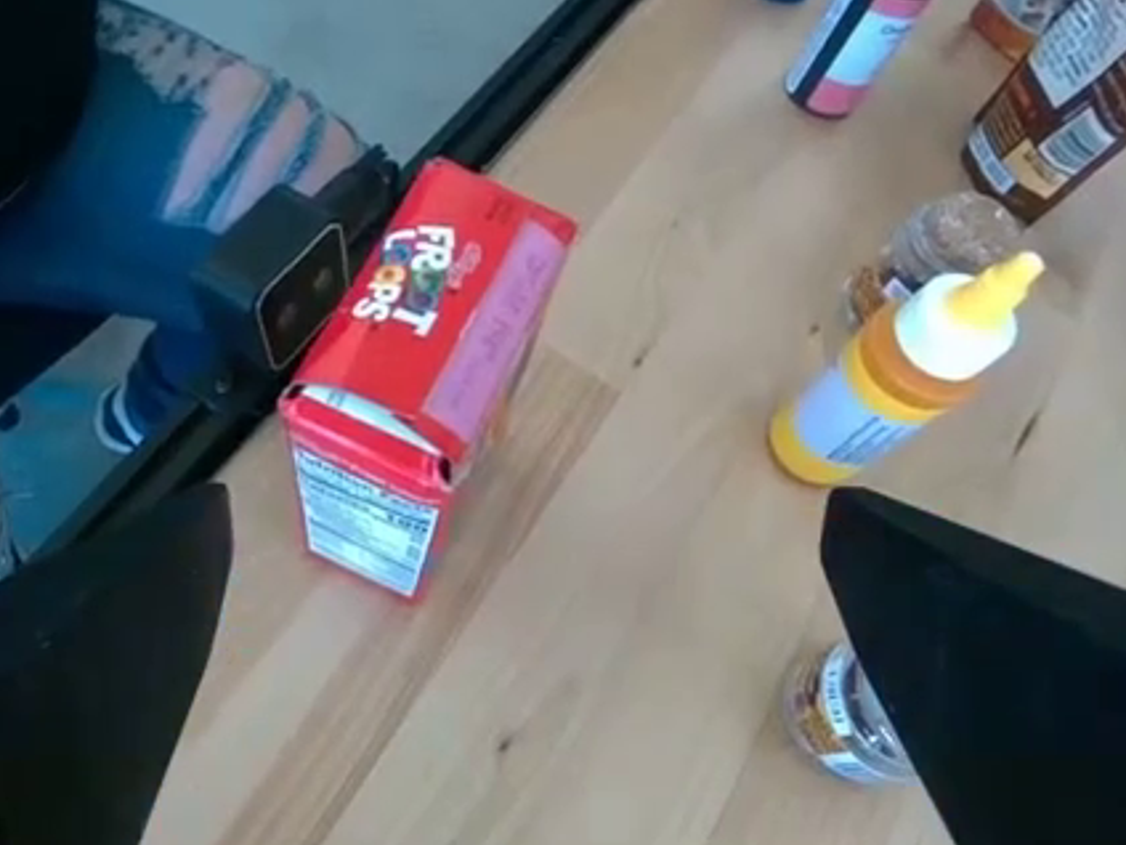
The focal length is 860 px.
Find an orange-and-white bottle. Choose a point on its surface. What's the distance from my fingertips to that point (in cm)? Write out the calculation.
Where the fingertips would meet: pixel (538, 524), depth ≈ 10.9 cm
Orange-and-white bottle: pixel (917, 357), depth ≈ 24.0 cm
Ahead = object depth − fingertip depth = 24.0 − 10.9 = 13.1 cm
Right of the fingertips ≈ 11.9 cm
Down from the fingertips ≈ -2.4 cm
Total distance = √(ahead² + right² + down²) = √(13.1² + 11.9² + (-2.4)²) = 17.9 cm
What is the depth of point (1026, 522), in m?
0.313
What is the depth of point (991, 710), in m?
0.079
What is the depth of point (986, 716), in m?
0.079
